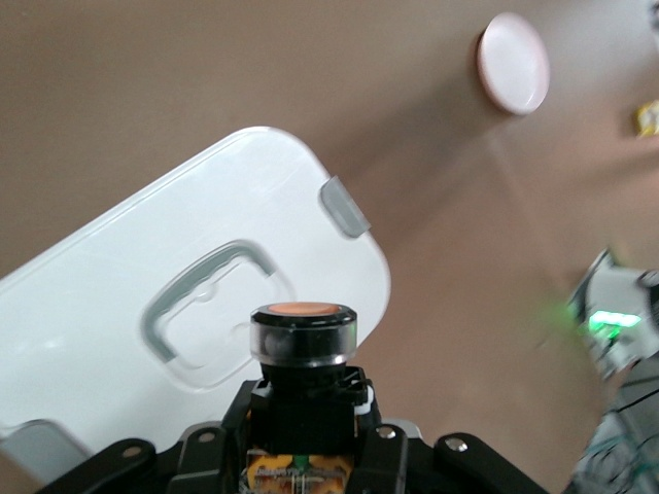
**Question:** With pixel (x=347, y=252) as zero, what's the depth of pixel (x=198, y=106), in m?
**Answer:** Approx. 0.089 m

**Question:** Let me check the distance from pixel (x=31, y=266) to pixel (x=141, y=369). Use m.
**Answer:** Approx. 0.111 m

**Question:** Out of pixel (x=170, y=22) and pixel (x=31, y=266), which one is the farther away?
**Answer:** Pixel (x=170, y=22)

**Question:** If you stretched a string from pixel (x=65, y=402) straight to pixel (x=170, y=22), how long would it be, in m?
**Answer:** Approx. 0.447 m

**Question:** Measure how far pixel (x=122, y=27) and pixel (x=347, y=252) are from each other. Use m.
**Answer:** Approx. 0.379 m

